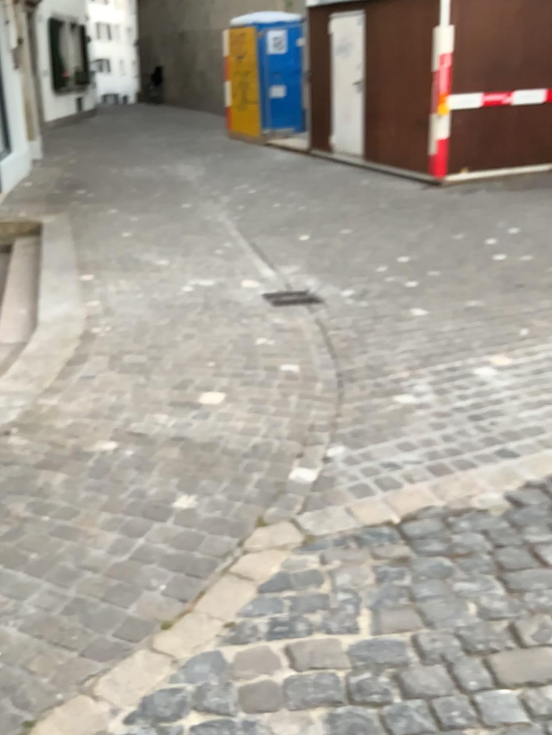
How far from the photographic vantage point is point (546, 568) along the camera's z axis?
255 cm

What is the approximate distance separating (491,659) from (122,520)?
137cm

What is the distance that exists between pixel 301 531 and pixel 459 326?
2.48 metres

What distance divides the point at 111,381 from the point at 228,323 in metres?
1.09

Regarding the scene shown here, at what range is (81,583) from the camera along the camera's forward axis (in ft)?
8.16

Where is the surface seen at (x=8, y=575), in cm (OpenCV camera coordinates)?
(-85, 67, 252)

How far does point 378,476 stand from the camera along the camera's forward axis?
3201mm

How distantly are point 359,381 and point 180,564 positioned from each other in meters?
1.80

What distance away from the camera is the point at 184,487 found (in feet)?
10.2

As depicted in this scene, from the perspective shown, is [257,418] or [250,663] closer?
[250,663]

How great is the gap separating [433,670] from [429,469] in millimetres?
1205

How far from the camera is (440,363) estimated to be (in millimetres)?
4344

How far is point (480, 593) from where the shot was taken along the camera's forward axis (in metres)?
2.44

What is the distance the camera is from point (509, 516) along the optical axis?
287cm

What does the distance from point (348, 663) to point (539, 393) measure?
7.20ft

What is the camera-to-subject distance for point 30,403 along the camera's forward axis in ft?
12.7

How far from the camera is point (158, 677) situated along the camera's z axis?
2104 millimetres

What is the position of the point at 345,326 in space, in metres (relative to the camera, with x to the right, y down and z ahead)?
(0.43, -0.25, 4.93)

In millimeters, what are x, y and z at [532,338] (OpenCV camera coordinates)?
(1519, -175, 4687)
